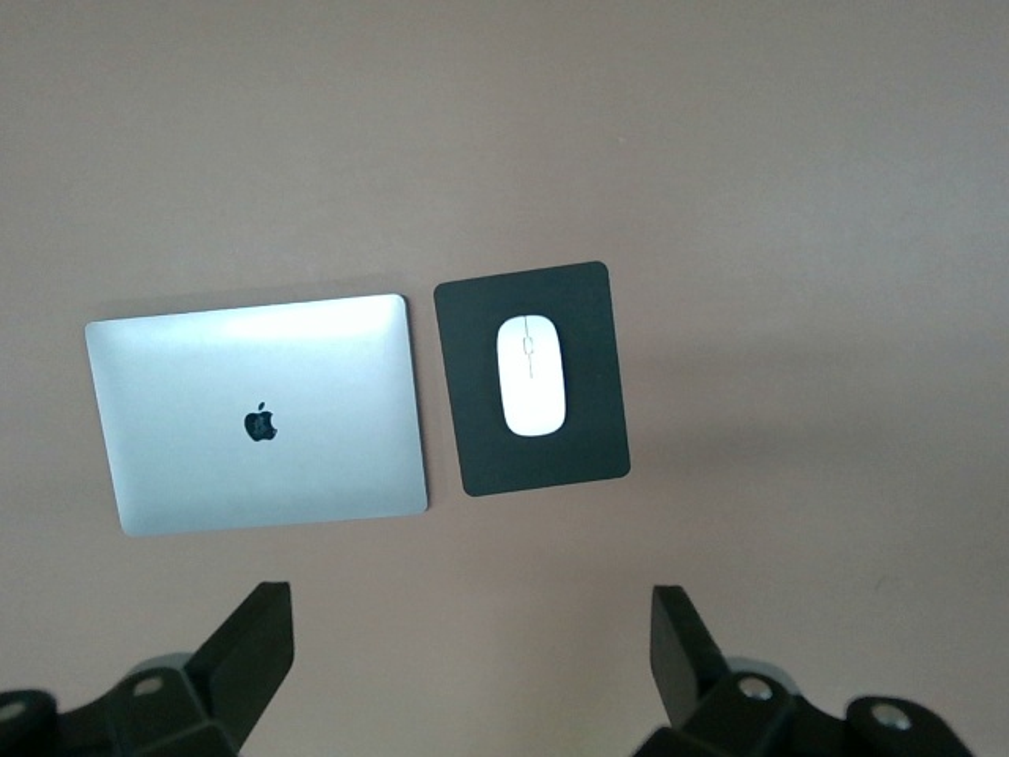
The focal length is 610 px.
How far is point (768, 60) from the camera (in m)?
0.546
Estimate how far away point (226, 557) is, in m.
0.608
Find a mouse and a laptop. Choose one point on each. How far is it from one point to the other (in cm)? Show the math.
Mouse: at (530, 371), depth ≈ 56.5 cm
Laptop: at (249, 417), depth ≈ 58.2 cm
Offset across the image ≈ 27.1 cm
Depth offset = 58.2 − 56.5 = 1.7 cm
Straight-line distance = √(offset across the image² + depth offset²) = √(27.1² + 1.7²) = 27.2 cm
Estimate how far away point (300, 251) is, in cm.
56.8
